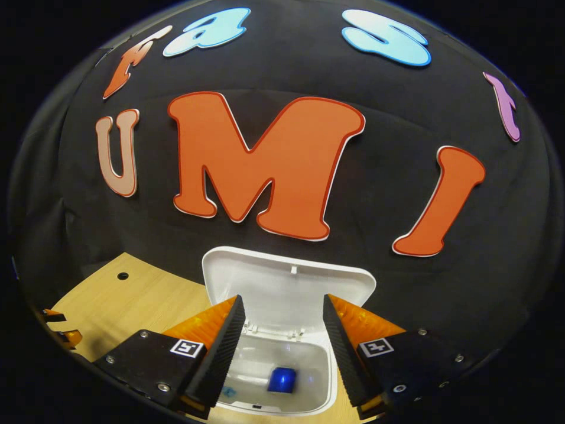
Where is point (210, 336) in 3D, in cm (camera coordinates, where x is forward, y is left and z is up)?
(7.8, 4.0, -7.8)

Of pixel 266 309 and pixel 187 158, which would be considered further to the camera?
pixel 187 158

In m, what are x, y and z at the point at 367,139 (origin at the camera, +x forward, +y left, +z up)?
(0.255, -0.133, 0.129)

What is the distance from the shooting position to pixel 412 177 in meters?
0.27

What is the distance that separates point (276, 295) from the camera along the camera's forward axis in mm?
190

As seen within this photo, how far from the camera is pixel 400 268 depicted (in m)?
0.38

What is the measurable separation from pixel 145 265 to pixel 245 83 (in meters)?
0.83

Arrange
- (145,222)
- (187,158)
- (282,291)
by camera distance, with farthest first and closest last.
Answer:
(145,222) → (187,158) → (282,291)

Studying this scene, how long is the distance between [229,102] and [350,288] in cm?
34.2

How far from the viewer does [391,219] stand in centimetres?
31.5

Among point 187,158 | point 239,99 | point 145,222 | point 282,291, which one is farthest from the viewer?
point 145,222

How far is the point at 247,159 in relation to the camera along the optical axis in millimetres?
298

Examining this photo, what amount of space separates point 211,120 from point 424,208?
0.43 m

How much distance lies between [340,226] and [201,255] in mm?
376

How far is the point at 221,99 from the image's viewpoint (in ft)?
0.82

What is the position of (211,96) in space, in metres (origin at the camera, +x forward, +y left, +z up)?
(0.248, 0.119, 0.224)

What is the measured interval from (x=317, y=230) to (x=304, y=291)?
0.18m

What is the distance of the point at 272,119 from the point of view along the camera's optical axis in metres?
0.26

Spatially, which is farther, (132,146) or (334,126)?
(132,146)

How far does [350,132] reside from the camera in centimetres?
25.2

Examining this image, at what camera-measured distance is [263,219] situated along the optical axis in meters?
0.35

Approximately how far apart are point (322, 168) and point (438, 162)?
22.2 centimetres

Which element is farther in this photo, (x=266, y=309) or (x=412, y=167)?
(x=412, y=167)
